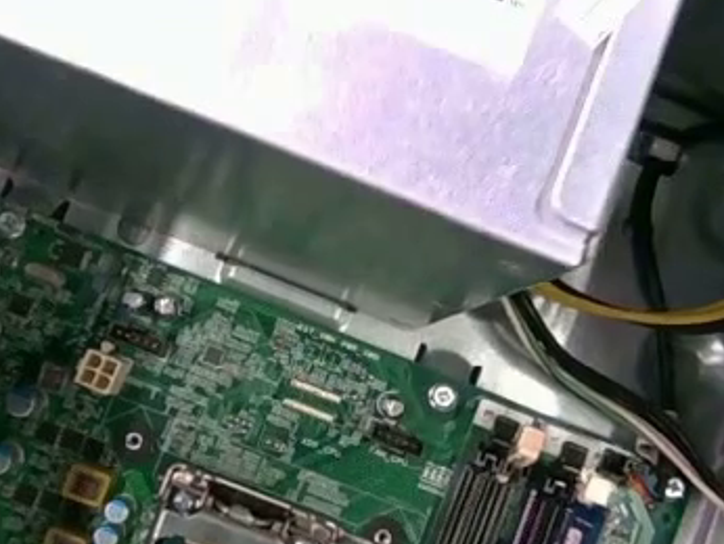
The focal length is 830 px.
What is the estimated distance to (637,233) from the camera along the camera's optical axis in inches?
10.21

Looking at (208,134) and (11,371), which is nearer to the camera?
(208,134)

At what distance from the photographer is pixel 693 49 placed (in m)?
0.234

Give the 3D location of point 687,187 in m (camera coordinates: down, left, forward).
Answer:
(-0.027, -0.104, 0.266)

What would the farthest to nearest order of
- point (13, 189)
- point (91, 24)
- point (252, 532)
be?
point (13, 189) → point (252, 532) → point (91, 24)

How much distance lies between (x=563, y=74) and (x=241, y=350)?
15.5 centimetres

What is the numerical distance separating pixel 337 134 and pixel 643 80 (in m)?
0.039

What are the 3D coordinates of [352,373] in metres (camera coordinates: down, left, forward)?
(0.030, 0.003, 0.239)

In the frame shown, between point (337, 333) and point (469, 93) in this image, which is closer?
point (469, 93)

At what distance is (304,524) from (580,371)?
0.298 ft

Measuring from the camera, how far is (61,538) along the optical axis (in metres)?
0.220

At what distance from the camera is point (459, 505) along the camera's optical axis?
233 millimetres

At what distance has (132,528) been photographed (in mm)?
229

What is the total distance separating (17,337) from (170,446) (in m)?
0.053

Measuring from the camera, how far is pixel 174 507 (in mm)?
228

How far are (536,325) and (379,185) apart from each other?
0.142 meters

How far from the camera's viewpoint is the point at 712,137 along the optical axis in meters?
0.267

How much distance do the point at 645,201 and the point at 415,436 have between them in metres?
0.104

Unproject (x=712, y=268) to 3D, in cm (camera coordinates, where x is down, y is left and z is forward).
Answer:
(-0.1, -11.1, 26.3)

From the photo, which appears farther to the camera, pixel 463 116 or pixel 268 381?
pixel 268 381

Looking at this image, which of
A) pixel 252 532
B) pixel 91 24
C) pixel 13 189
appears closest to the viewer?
pixel 91 24

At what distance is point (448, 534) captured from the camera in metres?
0.232

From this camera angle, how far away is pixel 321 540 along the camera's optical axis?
228 mm
